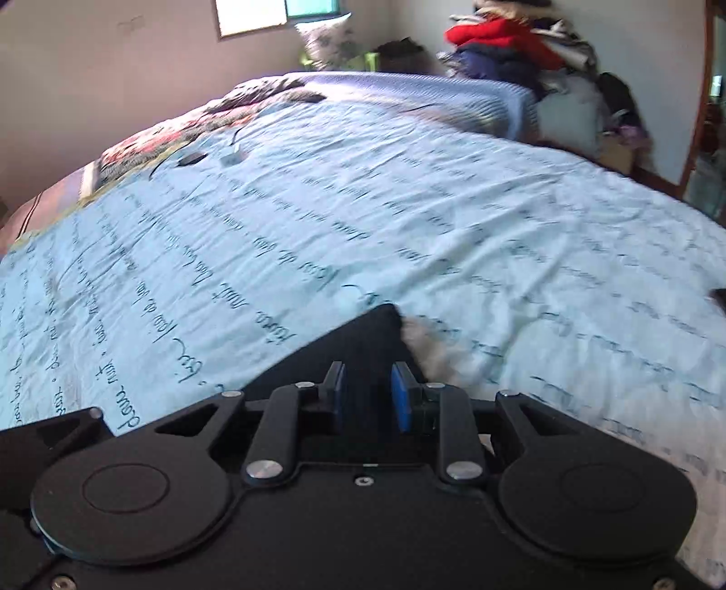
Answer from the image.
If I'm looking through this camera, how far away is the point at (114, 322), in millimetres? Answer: I'd say 260 mm.
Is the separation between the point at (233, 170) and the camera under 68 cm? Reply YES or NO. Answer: YES
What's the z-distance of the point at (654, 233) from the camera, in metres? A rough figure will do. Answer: 0.29 m from the camera.
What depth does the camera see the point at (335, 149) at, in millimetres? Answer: Roughly 515 mm from the viewpoint.
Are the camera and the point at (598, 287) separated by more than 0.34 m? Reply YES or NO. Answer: NO
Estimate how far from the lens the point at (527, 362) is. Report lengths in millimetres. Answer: About 202 mm.
